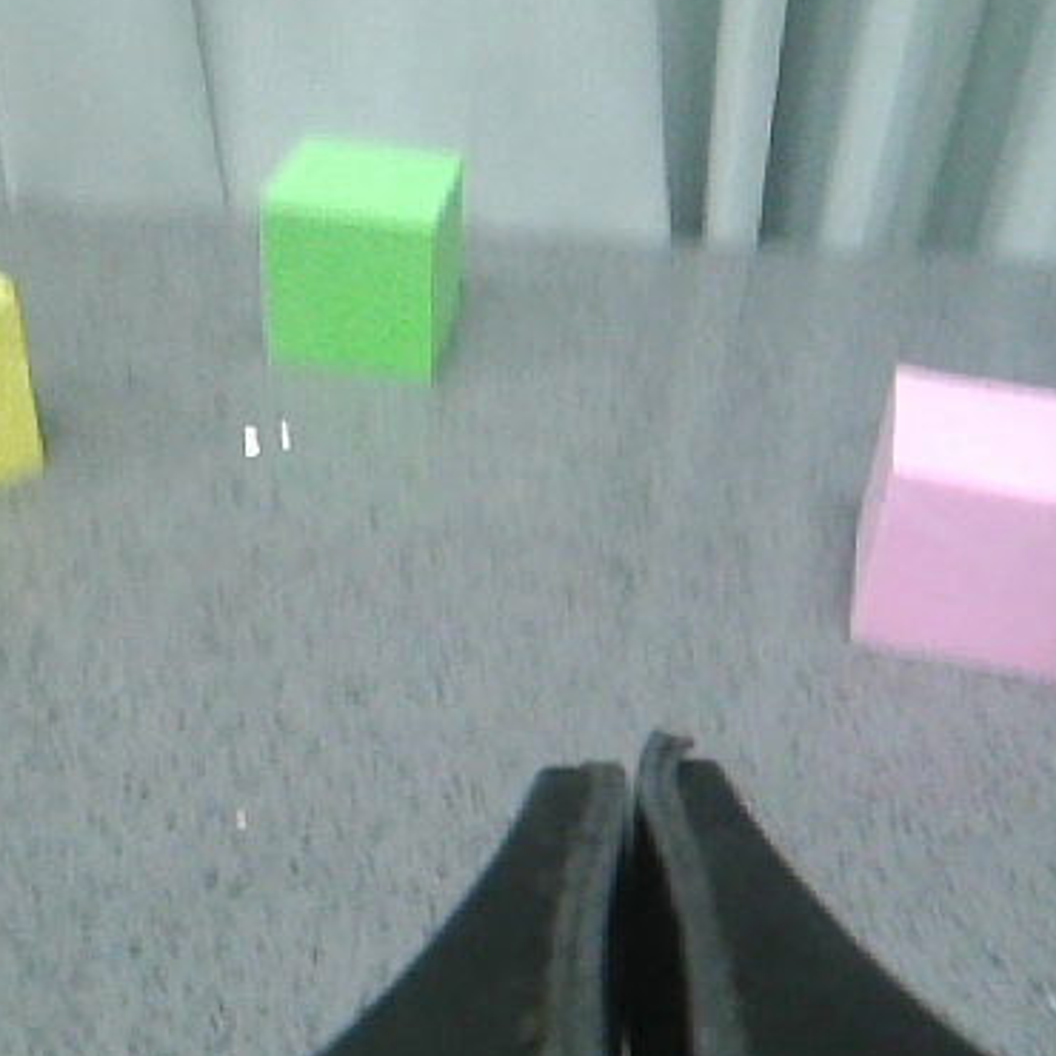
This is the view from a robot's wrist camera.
Prompt: the green cube at (355, 221), width
I need it in centimetres.
Response: 6.9 cm

Prompt: Need the closer of the green cube at (355, 221) and the pink cube at (988, 520) to the camera.
Response: the pink cube

